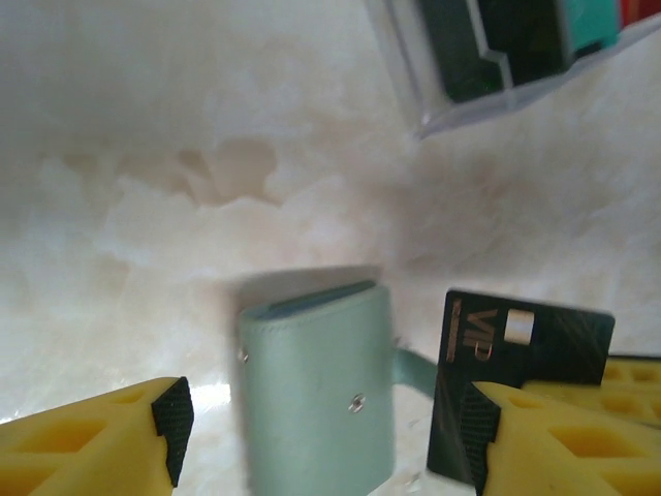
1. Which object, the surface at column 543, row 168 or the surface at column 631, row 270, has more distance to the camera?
the surface at column 631, row 270
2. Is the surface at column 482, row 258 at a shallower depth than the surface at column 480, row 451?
no
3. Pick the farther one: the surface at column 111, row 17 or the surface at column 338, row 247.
the surface at column 338, row 247
